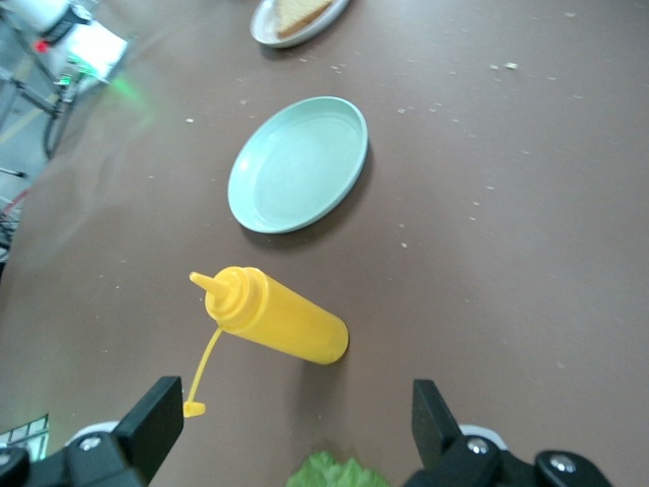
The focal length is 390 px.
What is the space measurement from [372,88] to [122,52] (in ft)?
2.895

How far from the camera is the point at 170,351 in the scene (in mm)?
476

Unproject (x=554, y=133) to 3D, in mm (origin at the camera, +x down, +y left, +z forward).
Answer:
(-103, -208, 357)

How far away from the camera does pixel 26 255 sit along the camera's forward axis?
79.3 centimetres

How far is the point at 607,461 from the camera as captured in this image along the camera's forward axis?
0.801 feet

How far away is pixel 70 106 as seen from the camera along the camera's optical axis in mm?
1047

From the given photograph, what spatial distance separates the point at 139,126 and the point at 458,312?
29.50 inches

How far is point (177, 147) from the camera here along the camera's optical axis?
68.7 centimetres

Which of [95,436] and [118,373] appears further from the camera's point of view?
[118,373]

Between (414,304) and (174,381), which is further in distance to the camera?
(414,304)

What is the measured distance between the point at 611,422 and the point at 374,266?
0.706 ft

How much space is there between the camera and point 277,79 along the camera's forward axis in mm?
626

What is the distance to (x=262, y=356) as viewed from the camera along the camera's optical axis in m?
0.407

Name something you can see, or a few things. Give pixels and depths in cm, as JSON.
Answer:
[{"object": "green lettuce leaf", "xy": [334, 473], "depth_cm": 30.7}, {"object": "yellow squeeze bottle", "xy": [280, 317], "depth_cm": 27.5}, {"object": "mint green plate", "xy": [299, 163], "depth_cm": 50.4}]

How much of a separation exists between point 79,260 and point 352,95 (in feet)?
1.781

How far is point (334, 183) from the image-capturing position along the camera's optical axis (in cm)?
45.5

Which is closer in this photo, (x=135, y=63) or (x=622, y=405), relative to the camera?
(x=622, y=405)

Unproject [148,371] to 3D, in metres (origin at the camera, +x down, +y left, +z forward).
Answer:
(0.156, 0.219, 0.479)
